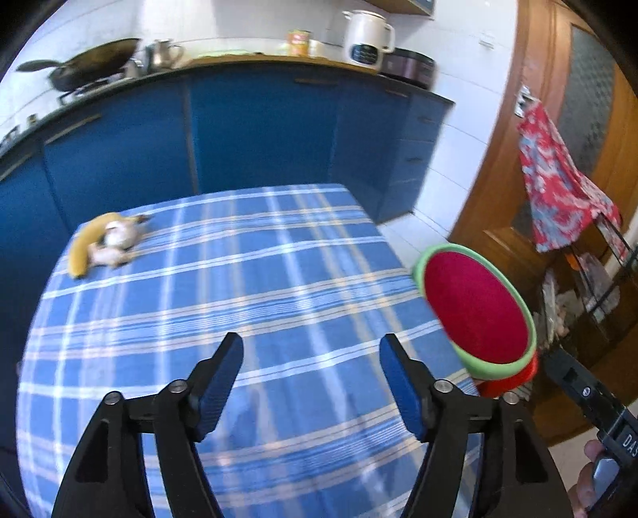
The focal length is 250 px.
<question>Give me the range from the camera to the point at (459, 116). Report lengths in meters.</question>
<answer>0.939 m</answer>
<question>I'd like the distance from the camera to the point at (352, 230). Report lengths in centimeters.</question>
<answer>35.9 cm</answer>
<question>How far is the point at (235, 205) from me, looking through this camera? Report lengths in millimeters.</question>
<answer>378 mm</answer>
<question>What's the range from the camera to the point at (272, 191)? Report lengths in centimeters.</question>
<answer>42.2 cm</answer>
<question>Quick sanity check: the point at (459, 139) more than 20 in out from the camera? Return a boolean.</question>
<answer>true</answer>
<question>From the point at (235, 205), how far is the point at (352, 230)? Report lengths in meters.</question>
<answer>0.191 m</answer>
